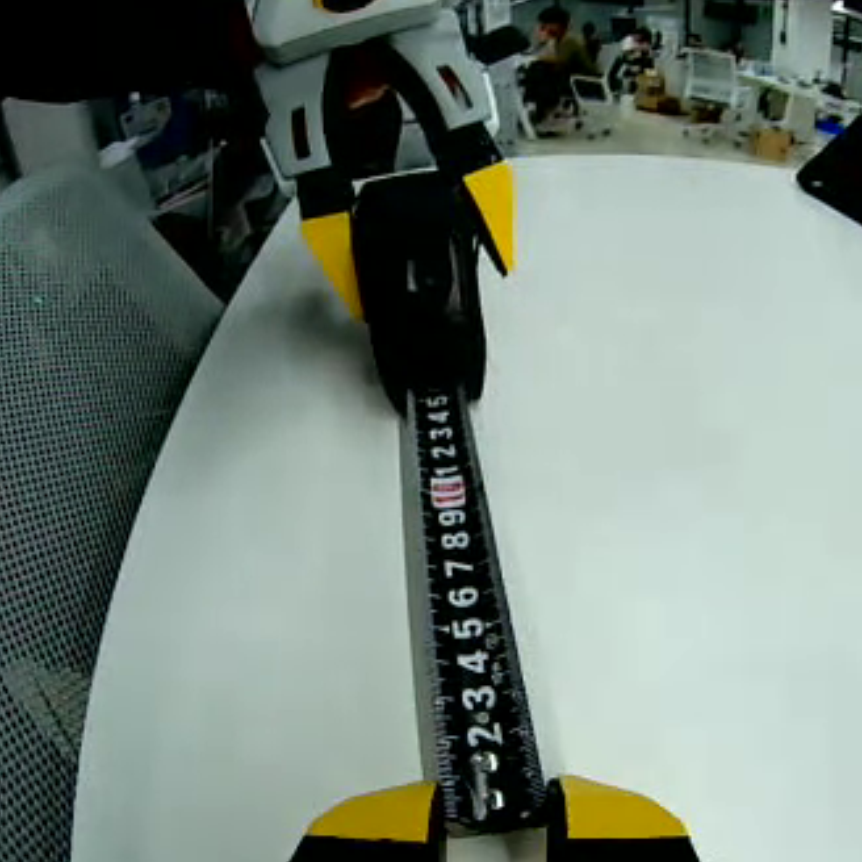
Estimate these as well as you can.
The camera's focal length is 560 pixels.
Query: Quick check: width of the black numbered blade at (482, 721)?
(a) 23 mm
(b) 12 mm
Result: a
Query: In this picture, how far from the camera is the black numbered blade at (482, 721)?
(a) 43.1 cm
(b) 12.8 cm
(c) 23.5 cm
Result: b
